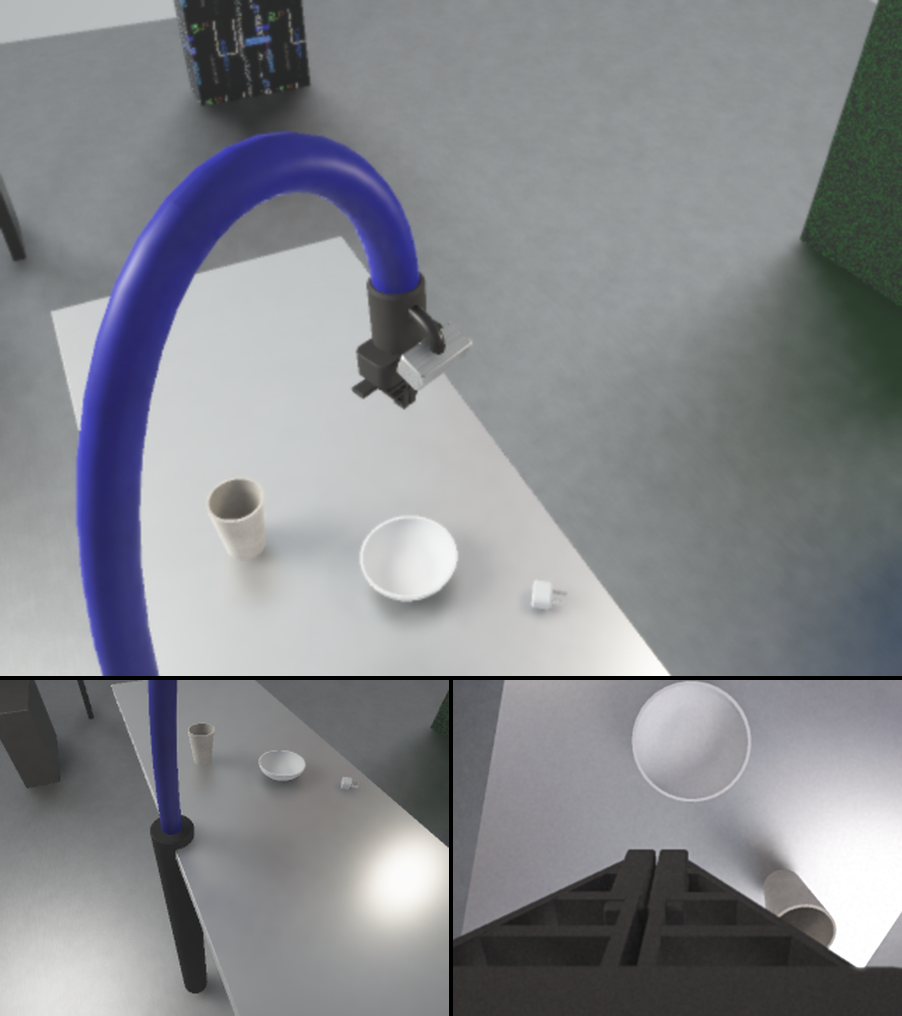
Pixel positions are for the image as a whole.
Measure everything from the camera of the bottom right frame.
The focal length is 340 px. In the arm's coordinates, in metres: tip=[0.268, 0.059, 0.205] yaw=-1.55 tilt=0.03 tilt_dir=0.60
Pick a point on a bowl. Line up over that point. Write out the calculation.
Bowl: pixel (691, 741)
Going straight down, the gripper lands at: (688, 741)
Offset right in the image ≈ 0.003 m
Offset up in the image ≈ 0.000 m
Image right, in the arm's axes = (cos(yaw), sin(yaw)) = (cos(-1.55), sin(-1.55)) = (0.021, -1.000)
Image up, in the arm's axes = (-sin(yaw), cos(yaw)) = (1.000, 0.021)
Move = offset right · image right + offset up · image up = 0.003 · (0.021, -1.000) + 0.000 · (1.000, 0.021) = (0.000, -0.003) m
New position = tip + move = (0.268, 0.059) + (0.000, -0.003) = (0.268, 0.056) m
Distance to move = √(0.000² + (-0.003)²) = 0.003 m
Lined up to begin with (within 0.02 m)? 0.003 < 0.02, so yes
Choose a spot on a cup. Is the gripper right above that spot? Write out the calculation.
Cup: pixel (793, 895)
Going straight down, the gripper lands at: (688, 741)
Offset right in the image ≈ 0.107 m
Offset up in the image ≈ -0.145 m
Image right, in the arm's axes = (cos(yaw), sin(yaw)) = (cos(-1.55), sin(-1.55)) = (0.021, -1.000)
Image up, in the arm's axes = (-sin(yaw), cos(yaw)) = (1.000, 0.021)
Move = offset right · image right + offset up · image up = 0.107 · (0.021, -1.000) + (-0.145) · (1.000, 0.021) = (-0.143, -0.110) m
New position = tip + move = (0.268, 0.059) + (-0.143, -0.110) = (0.125, -0.051) m
Distance to move = √((-0.143)² + (-0.110)²) = 0.180 m
Lined up (within 0.02 m)? 0.180 ≥ 0.02, so no
